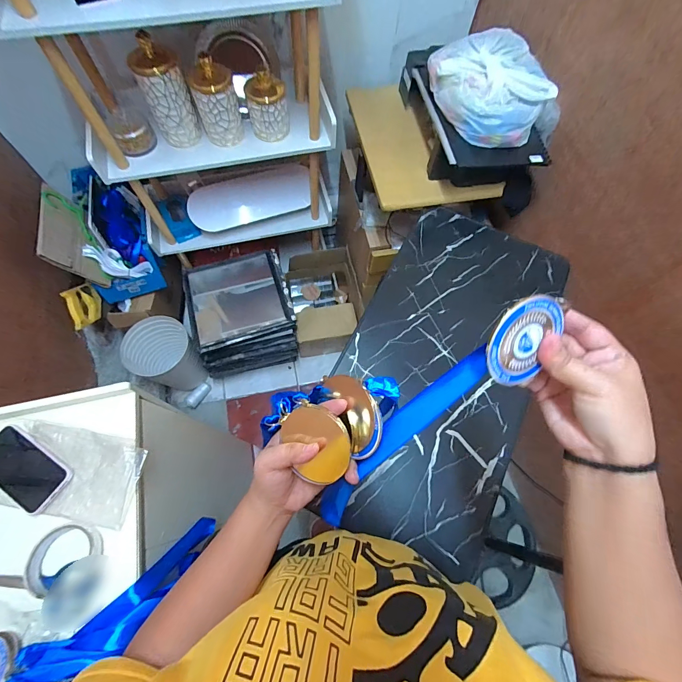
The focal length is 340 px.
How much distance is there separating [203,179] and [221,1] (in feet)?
1.641

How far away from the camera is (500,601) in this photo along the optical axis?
118.9cm

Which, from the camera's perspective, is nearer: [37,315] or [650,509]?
[650,509]

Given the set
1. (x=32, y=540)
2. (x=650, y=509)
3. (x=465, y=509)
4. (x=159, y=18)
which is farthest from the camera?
(x=159, y=18)

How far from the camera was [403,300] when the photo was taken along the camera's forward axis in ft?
2.668

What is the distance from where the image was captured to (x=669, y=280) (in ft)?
2.167

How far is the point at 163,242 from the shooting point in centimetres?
118.8

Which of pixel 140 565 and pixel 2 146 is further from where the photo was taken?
pixel 2 146

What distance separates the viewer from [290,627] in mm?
238

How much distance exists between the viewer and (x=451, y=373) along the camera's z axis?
305 mm

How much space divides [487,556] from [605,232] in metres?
1.113

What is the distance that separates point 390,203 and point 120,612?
0.934 metres

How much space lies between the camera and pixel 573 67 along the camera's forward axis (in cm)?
75.9

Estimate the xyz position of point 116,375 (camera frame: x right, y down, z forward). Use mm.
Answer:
(-849, 132, 1305)

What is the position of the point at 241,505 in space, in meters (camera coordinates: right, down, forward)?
(-0.104, 0.172, 0.361)

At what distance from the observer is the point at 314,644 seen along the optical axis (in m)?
0.233

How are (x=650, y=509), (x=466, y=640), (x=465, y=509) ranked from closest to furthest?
1. (x=466, y=640)
2. (x=650, y=509)
3. (x=465, y=509)

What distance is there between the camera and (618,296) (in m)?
0.764

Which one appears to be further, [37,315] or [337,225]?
[337,225]

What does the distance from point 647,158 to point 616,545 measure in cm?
73.4

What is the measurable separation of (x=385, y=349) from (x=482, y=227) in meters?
0.431

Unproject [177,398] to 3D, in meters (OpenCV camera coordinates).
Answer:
(-0.682, 0.242, 1.439)

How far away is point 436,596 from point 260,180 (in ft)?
4.147
